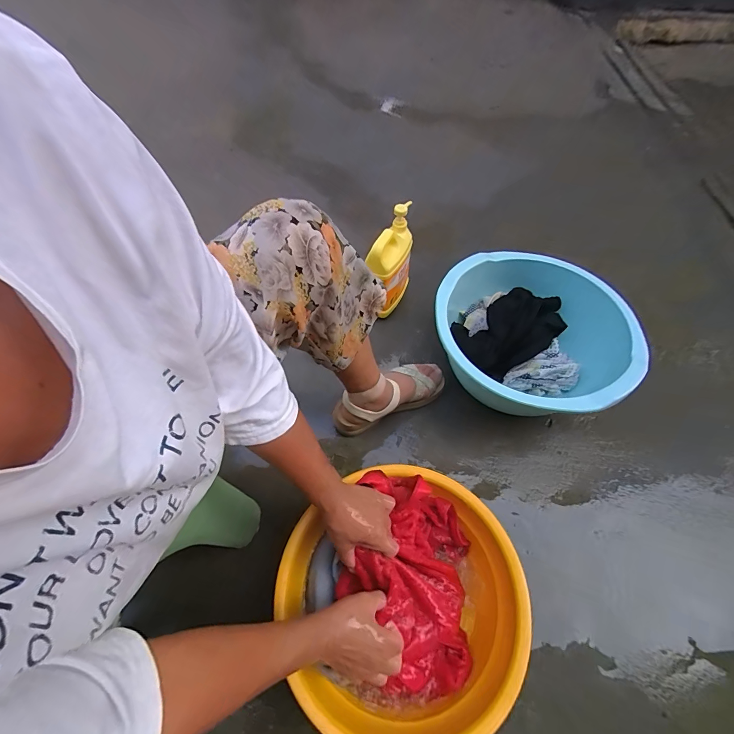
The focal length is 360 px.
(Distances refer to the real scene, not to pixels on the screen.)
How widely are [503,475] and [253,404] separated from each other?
564mm

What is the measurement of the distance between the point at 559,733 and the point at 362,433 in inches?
22.27

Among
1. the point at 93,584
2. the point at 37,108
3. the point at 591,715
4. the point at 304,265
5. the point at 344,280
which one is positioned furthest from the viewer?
the point at 591,715

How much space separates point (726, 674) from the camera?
540 millimetres

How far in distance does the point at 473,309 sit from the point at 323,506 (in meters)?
0.603

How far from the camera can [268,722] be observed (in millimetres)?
563

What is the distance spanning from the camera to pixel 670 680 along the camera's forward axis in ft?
1.828

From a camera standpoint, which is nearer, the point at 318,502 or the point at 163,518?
the point at 163,518

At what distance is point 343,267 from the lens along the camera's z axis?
444 millimetres

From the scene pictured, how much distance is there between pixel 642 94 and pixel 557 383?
1878mm

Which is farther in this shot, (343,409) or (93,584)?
(343,409)

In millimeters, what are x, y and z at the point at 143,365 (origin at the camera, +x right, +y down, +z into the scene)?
(-137, -1, 220)

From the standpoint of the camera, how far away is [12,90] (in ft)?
0.499

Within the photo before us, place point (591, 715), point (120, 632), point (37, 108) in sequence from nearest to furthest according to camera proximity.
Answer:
point (37, 108) < point (120, 632) < point (591, 715)

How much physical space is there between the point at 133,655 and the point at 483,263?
0.856m

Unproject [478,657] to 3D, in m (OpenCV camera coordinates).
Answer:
(0.171, 0.444, 0.550)

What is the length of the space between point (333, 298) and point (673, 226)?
1.446 metres

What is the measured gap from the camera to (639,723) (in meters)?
0.542

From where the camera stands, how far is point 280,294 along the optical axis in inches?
14.98

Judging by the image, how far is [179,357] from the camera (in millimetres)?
252

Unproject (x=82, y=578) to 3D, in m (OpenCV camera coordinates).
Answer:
(-0.183, 0.136, 0.231)

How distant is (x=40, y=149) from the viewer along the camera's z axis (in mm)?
159

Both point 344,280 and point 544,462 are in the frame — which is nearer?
point 344,280
